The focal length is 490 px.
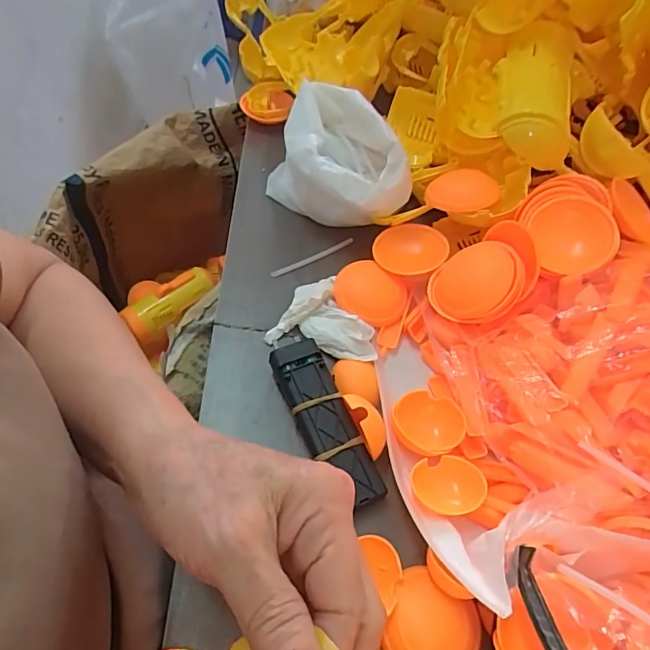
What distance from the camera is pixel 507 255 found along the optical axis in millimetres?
315

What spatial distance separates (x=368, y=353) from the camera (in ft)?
1.098

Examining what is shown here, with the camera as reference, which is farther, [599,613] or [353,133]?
[353,133]

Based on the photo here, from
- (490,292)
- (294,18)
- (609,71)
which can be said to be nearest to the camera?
(490,292)

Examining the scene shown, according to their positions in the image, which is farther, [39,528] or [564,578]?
[564,578]

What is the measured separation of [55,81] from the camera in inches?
35.30

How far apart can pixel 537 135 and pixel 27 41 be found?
89.4 cm

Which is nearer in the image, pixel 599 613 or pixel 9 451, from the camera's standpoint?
pixel 9 451

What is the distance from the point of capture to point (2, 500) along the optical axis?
0.527ft

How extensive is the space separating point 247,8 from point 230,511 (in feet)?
1.867

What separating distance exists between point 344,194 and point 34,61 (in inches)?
32.48

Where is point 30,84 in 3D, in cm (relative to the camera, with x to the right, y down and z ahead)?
(-53.7, -43.8, 88.4)

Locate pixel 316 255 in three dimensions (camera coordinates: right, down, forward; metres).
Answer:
(-0.007, -0.056, 0.390)

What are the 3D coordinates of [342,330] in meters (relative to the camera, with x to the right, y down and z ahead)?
(0.012, 0.004, 0.339)

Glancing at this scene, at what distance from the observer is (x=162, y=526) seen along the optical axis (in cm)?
16.4

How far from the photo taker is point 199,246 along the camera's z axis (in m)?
0.836

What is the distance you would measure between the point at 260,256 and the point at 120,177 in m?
0.349

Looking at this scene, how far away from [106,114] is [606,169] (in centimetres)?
108.3

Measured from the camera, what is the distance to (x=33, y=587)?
0.159 meters

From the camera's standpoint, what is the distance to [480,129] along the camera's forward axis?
1.211 feet

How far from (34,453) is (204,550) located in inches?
3.04

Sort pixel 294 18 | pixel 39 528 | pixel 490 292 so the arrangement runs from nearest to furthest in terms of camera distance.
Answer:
pixel 39 528 → pixel 490 292 → pixel 294 18

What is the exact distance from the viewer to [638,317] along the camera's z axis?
0.933 feet
